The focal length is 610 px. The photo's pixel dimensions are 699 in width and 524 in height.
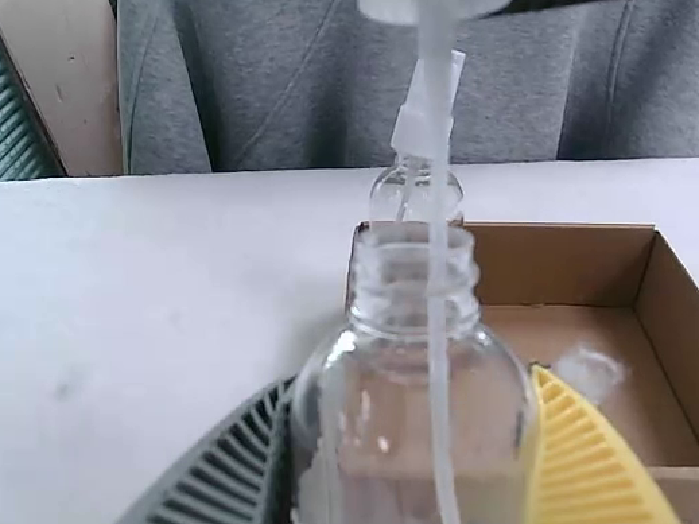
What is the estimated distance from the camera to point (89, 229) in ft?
1.323

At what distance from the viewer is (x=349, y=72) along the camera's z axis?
46.4cm

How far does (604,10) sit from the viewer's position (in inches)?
17.67

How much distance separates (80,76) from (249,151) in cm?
72.5

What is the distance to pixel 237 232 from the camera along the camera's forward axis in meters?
0.398

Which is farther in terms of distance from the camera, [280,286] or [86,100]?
[86,100]

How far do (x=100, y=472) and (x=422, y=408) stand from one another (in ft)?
0.663

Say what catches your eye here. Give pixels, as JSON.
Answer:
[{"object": "clear open bottle", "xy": [393, 438]}]

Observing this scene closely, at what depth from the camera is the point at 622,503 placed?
0.266 ft

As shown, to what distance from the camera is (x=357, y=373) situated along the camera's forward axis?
0.100 meters

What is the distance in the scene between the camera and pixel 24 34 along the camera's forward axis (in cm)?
94.9

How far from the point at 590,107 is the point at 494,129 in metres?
0.097

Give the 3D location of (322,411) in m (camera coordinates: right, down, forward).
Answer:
(-0.004, 0.025, 0.101)

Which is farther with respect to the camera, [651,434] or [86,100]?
[86,100]

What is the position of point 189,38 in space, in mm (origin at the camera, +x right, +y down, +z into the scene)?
(-122, -171, 480)

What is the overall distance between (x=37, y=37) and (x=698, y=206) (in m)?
0.969

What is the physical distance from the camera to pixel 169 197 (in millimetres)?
436

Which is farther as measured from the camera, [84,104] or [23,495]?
[84,104]
